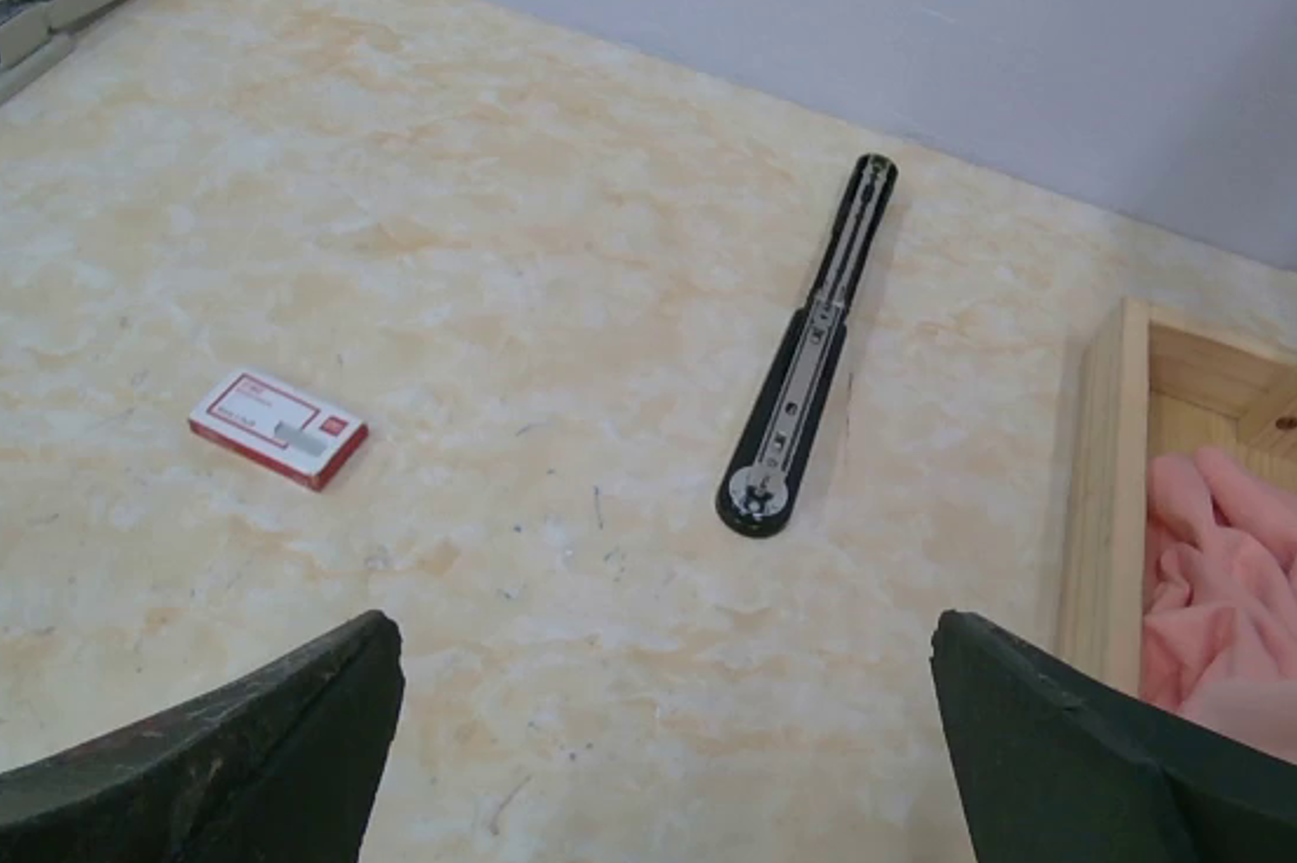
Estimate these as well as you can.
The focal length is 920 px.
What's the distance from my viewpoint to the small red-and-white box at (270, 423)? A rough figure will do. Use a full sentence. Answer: Measured from the camera, the small red-and-white box at (270, 423) is 16 inches away.
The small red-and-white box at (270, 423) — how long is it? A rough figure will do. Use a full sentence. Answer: Lengthwise, the small red-and-white box at (270, 423) comes in at around 3 inches.
